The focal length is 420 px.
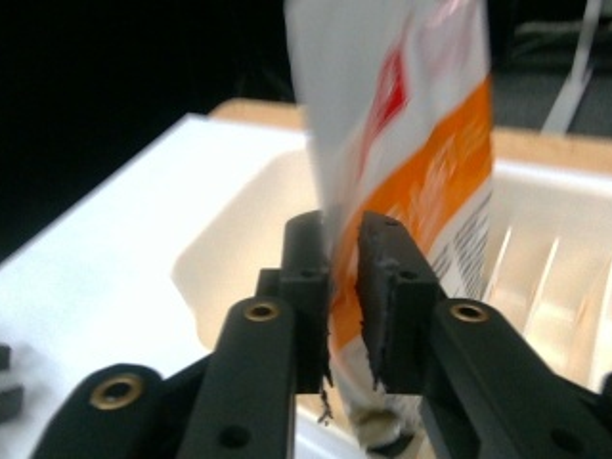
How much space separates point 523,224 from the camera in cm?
23.0

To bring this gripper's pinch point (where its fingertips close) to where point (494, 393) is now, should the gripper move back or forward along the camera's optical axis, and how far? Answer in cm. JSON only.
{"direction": "back", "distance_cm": 6.0}

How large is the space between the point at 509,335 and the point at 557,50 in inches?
80.55

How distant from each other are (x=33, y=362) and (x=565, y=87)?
175.4cm

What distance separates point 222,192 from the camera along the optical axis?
16.75 inches

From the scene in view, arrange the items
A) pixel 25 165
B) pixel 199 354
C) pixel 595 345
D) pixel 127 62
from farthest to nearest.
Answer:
pixel 127 62 → pixel 25 165 → pixel 199 354 → pixel 595 345

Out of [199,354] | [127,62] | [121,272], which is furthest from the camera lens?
[127,62]

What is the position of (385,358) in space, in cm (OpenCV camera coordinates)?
(1.5, 2.5, 8.0)

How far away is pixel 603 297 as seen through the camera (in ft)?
0.709

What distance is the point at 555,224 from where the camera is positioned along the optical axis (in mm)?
221

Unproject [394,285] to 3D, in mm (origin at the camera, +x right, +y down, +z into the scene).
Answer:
(16, 10, 74)

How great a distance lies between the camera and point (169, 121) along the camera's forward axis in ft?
4.370

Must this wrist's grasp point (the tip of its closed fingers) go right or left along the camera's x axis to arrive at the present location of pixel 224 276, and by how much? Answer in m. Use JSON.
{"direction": "left", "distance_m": 0.056}

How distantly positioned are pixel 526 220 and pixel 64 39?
3.751ft

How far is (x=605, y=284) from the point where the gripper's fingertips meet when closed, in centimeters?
18.4

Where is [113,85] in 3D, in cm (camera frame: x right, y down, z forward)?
(-53.1, -39.9, 113.5)

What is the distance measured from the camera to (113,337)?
0.323 metres

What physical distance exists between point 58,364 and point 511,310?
328 millimetres

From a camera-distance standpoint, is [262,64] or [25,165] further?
[262,64]

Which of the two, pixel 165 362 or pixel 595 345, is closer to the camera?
pixel 595 345

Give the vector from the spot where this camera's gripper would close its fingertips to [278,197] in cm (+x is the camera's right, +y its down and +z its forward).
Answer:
(-2.5, -2.7, 16.3)

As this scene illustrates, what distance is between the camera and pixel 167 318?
32.4 cm

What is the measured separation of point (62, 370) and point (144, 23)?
113.6cm

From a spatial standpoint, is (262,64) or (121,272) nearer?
(121,272)

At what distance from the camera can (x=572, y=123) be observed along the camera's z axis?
135.3 cm

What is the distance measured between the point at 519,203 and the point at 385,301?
179 millimetres

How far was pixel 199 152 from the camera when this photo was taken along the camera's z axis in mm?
491
